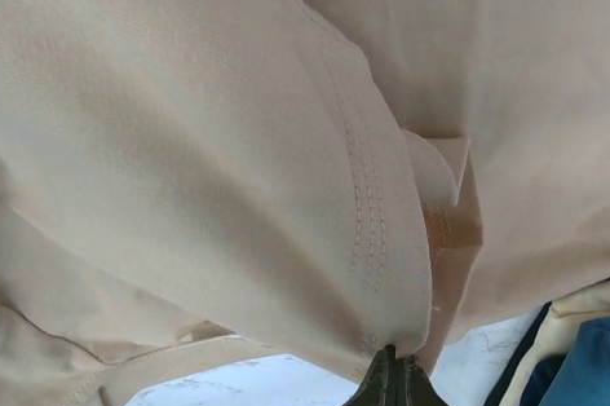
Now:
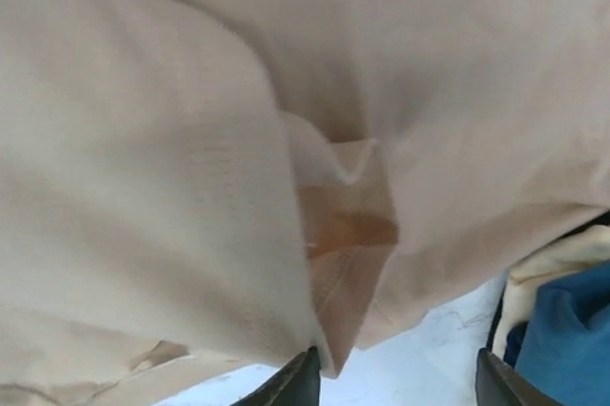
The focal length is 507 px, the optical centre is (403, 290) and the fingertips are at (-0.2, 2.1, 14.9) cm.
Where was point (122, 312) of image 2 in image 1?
[214, 293]
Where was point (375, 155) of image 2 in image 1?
[468, 169]
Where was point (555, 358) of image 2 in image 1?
[589, 395]
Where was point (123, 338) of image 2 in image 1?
[178, 309]
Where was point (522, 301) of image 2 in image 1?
[560, 334]
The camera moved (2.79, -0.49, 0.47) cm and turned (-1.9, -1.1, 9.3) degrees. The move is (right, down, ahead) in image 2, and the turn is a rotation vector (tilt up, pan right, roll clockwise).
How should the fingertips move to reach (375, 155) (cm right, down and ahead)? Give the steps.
In image 1: (468, 169)
Lens distortion: small
Without the rotation = (468, 169) rotated by (1.9, 1.1, -9.3) degrees = (456, 141)
Parallax in x = 456 − 375 = 81 px
Pixels from centre = 456 − 403 = 53 px
Depth = (focal length × move right − pixels from centre × move ahead) ÷ parallax = (507 × 2.79 − 53 × 0.47) ÷ 81 = (1414.53 − 24.91) ÷ 81 = 1389.62 ÷ 81 = 17.2 cm
Right of the camera = (x − centre x) × depth ÷ focal length = (375 − 403) × 17.2 ÷ 507 = -0.9 cm
Down from the camera = (y − centre y) × depth ÷ focal length = (155 − 290) × 17.2 ÷ 507 = -4.6 cm
From the fingertips = (right, down, depth) − fingertips = (-0.9, -4.6, 17.2) − (-0.2, 2.1, 14.9) = (-0.7, -6.7, 2.3) cm
Between the fingers? no
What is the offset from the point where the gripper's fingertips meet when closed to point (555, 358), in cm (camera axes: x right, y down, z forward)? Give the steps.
In image 1: (589, 395)
Lens distortion: small
Without the rotation = (589, 395) rotated by (1.9, 1.1, -9.3) degrees = (612, 346)
Parallax in x = 612 − 555 = 57 px
Pixels from centre = 612 − 403 = 209 px
Depth = (focal length × move right − pixels from centre × move ahead) ÷ parallax = (507 × 2.79 − 209 × 0.47) ÷ 57 = (1414.53 − 98.23) ÷ 57 = 1316.3 ÷ 57 = 23.1 cm
Right of the camera = (x − centre x) × depth ÷ focal length = (555 − 403) × 23.1 ÷ 507 = 6.9 cm
Down from the camera = (y − centre y) × depth ÷ focal length = (358 − 290) × 23.1 ÷ 507 = 3.1 cm
From the fingertips = (right, down, depth) − fingertips = (6.9, 3.1, 23.1) − (-0.2, 2.1, 14.9) = (7.1, 1.0, 8.2) cm
Between the fingers? no
